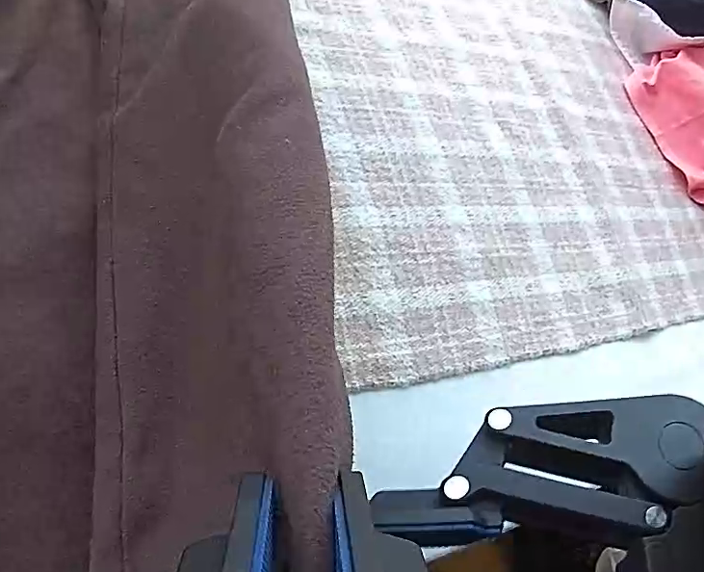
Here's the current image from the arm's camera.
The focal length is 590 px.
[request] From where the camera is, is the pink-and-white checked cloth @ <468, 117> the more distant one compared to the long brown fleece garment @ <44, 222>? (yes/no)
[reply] yes
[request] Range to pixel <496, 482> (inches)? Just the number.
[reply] 5.5
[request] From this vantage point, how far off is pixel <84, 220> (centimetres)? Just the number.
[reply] 18.2
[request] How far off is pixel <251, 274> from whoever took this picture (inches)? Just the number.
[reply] 5.2
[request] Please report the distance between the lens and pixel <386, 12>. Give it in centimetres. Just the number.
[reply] 29.9
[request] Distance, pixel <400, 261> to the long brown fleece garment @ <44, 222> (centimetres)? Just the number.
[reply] 13.4
